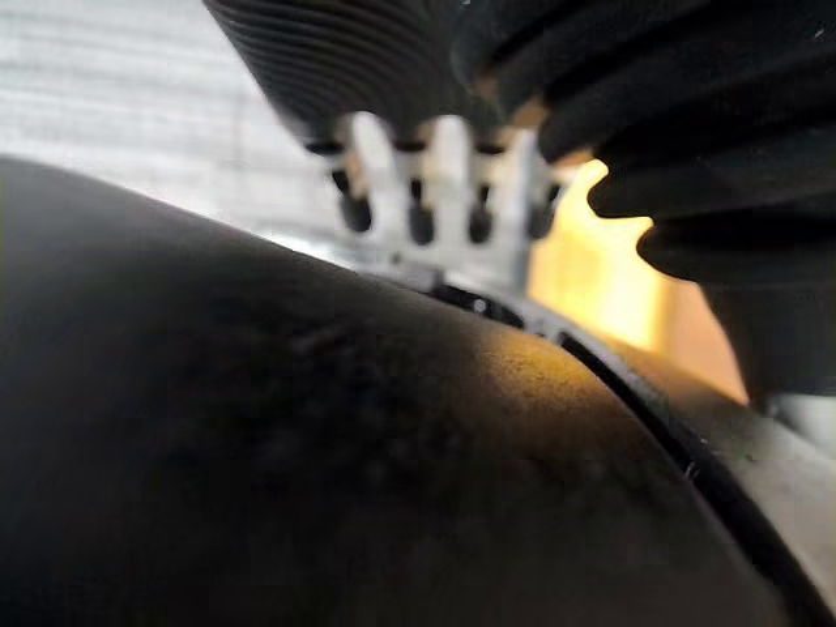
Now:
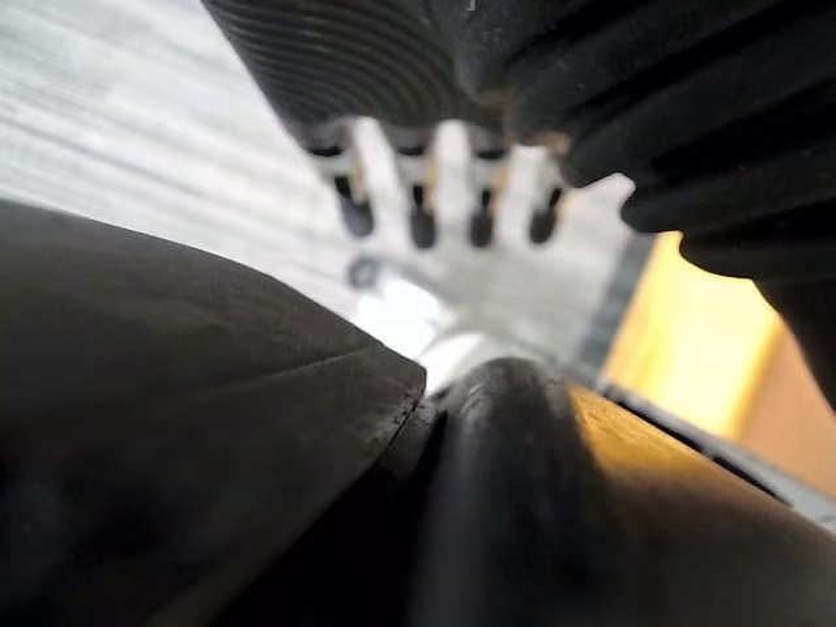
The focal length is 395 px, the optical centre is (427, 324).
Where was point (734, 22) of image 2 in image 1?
on the gripper
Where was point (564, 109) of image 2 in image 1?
on the gripper
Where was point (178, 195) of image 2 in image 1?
hidden
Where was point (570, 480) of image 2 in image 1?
on the gripper
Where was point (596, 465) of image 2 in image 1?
on the gripper
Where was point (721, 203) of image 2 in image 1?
on the gripper
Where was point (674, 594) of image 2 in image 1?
on the gripper
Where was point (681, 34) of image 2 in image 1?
on the gripper
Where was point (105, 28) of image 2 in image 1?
out of view
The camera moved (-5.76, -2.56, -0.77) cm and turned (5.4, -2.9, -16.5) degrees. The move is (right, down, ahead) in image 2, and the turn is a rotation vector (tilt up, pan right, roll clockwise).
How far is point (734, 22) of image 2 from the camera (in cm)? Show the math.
Match in image 1: it moves with the camera, so can't triangulate
Estimated depth ≈ 4.1 cm
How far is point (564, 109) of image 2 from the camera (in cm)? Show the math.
Match in image 1: it moves with the camera, so can't triangulate
Estimated depth ≈ 6.1 cm
